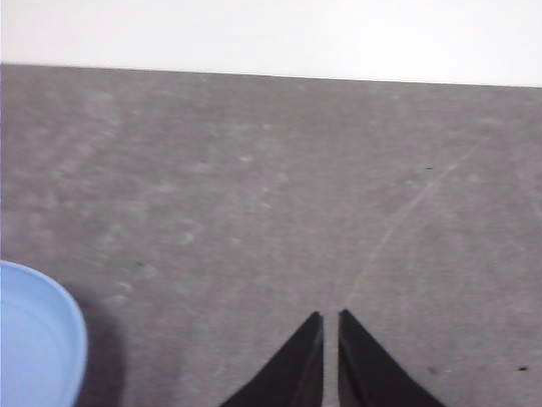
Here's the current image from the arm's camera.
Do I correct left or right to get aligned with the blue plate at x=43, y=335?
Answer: left
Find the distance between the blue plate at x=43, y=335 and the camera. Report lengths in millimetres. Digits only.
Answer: 253
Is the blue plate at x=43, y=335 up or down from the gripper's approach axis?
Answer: down
